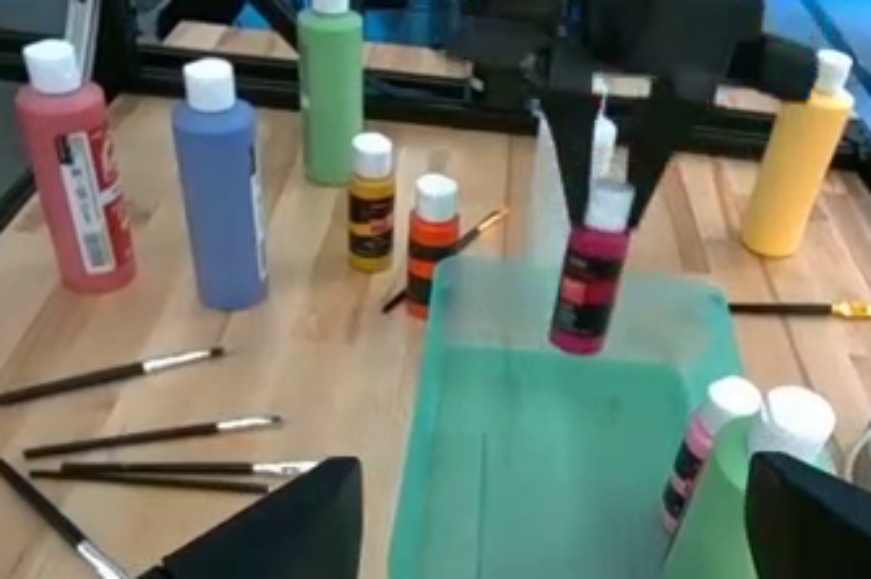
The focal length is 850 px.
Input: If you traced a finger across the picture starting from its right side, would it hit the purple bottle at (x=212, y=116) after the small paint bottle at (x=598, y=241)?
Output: yes
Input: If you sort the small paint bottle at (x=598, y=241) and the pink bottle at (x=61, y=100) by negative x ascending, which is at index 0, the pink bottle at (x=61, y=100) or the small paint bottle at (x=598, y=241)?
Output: the small paint bottle
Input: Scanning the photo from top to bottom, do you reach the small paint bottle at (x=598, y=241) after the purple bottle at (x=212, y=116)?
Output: yes
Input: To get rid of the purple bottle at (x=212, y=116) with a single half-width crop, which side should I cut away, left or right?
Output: left
